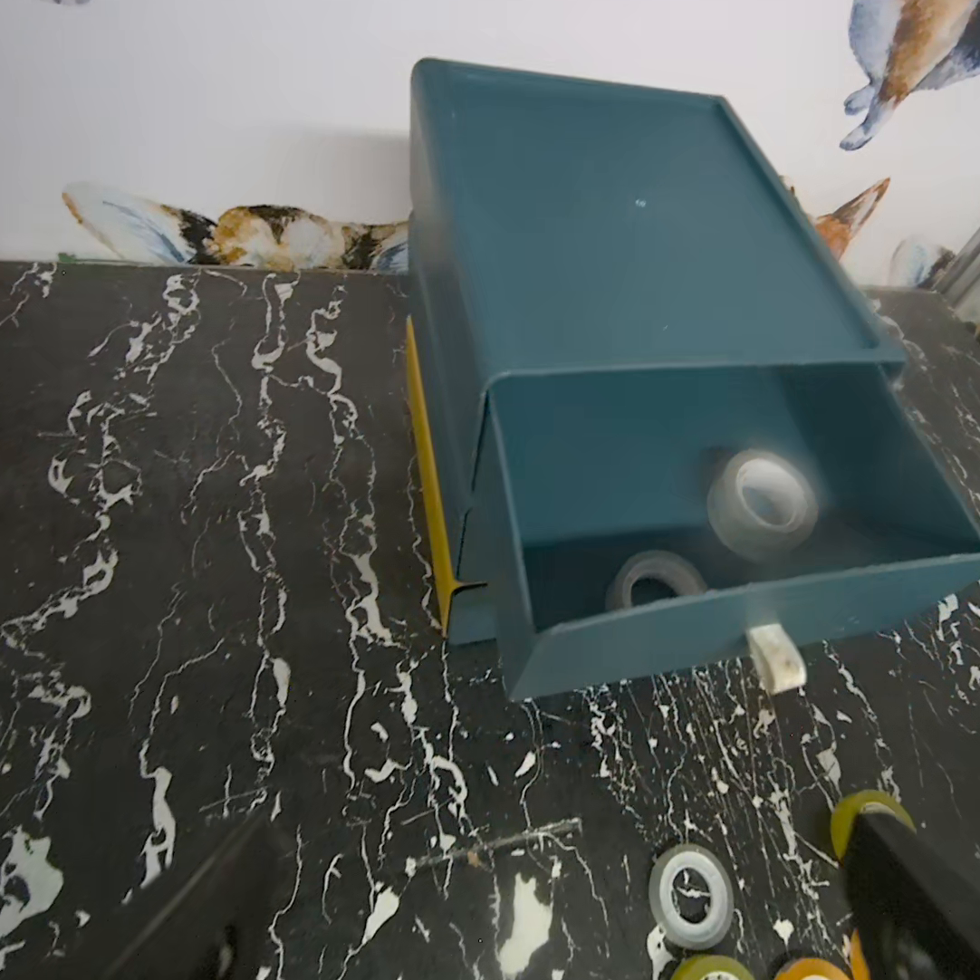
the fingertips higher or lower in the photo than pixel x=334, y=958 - Higher.
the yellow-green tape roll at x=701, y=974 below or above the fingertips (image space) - Below.
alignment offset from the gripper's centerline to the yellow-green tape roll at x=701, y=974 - 6.9cm right and 25.1cm down.
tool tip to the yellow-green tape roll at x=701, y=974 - 28.3cm.
